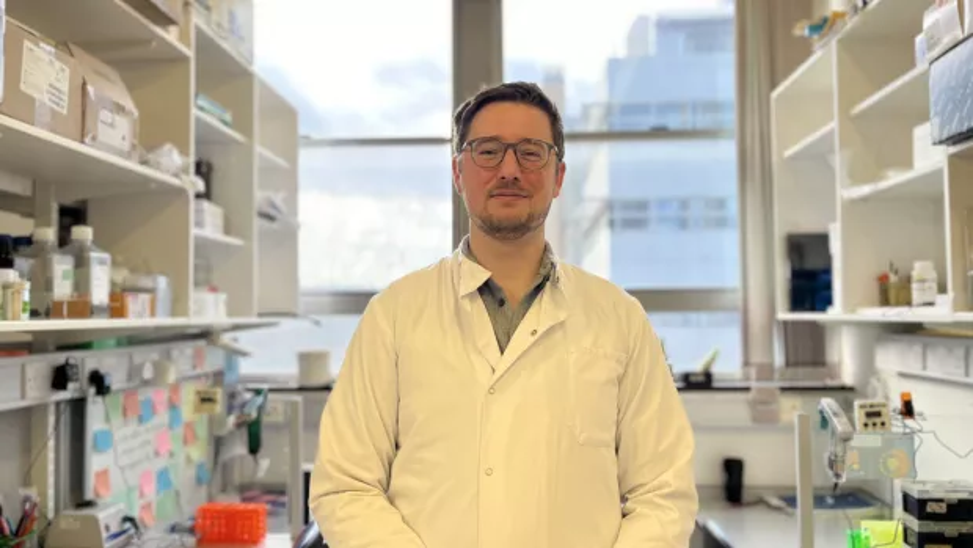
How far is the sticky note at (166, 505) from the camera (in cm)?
254.7
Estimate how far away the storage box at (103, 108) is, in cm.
175.0
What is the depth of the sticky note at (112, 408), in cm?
224.2
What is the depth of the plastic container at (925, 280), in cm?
202.0
